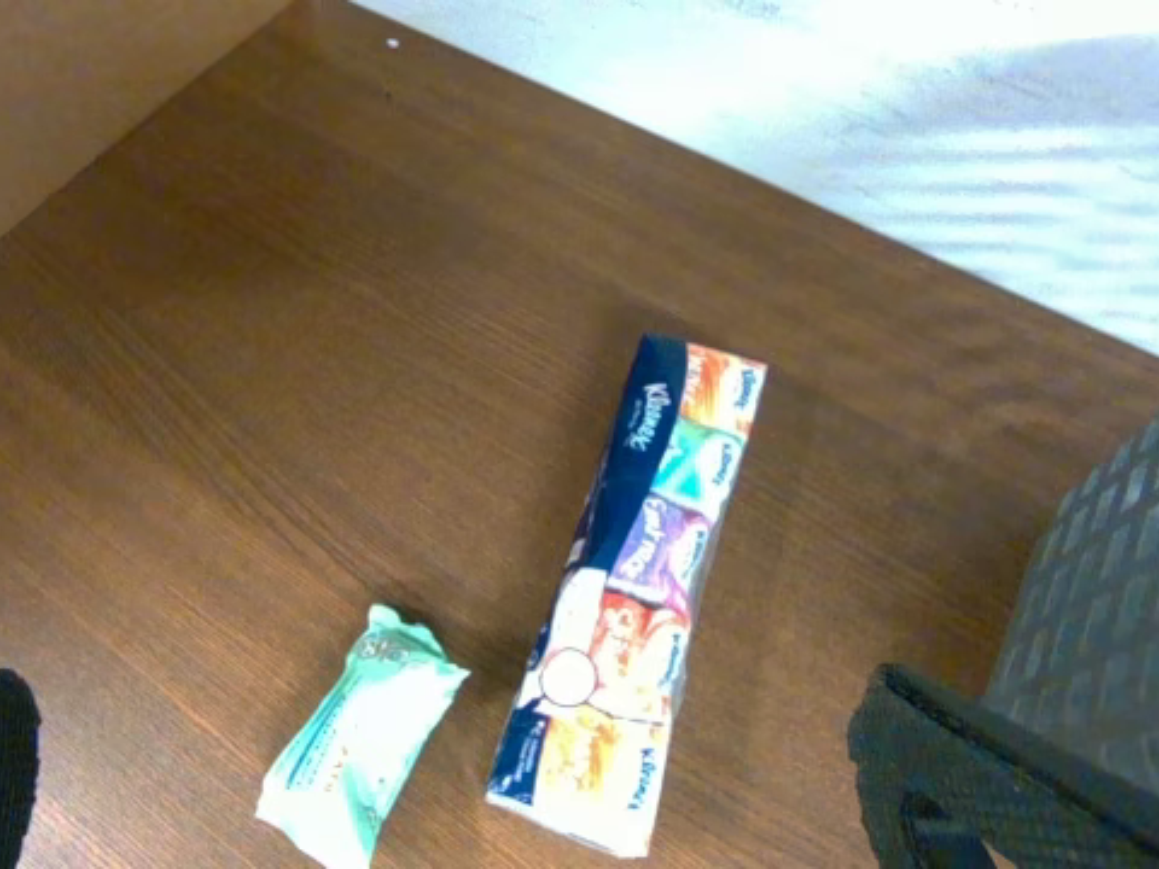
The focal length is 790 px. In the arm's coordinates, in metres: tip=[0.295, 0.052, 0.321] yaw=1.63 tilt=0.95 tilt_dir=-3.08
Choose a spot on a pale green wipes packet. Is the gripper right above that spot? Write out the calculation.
Pale green wipes packet: at (336, 776)
Going straight down, the gripper lands at: (477, 826)
Gap right in the image ≈ -0.067 m
Gap up in the image ≈ 0.020 m
Image right, in the arm's axes = (cos(yaw), sin(yaw)) = (cos(1.63), sin(1.63)) = (-0.059, 0.998)
Image up, in the arm's axes = (-sin(yaw), cos(yaw)) = (-0.998, -0.059)
Move = gap right * image right + gap up * image up = -0.067 * (-0.059, 0.998) + 0.020 * (-0.998, -0.059) = (-0.016, -0.068) m
Target = tip + move = (0.295, 0.052) + (-0.016, -0.068) = (0.279, -0.016) m
Distance to move = sqrt((-0.016)^2 + (-0.068)^2) = 0.070 m
Lined up (within 0.02 m)? 0.070 >= 0.02, so no
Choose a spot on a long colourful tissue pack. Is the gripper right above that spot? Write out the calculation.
Long colourful tissue pack: at (578, 771)
Going straight down, the gripper lands at: (477, 826)
Gap right in the image ≈ 0.045 m
Gap up in the image ≈ 0.020 m
Image right, in the arm's axes = (cos(yaw), sin(yaw)) = (cos(1.63), sin(1.63)) = (-0.059, 0.998)
Image up, in the arm's axes = (-sin(yaw), cos(yaw)) = (-0.998, -0.059)
Move = gap right * image right + gap up * image up = 0.045 * (-0.059, 0.998) + 0.020 * (-0.998, -0.059) = (-0.023, 0.044) m
Target = tip + move = (0.295, 0.052) + (-0.023, 0.044) = (0.272, 0.096) m
Distance to move = sqrt((-0.023)^2 + 0.044^2) = 0.050 m
Lined up (within 0.02 m)? 0.050 >= 0.02, so no
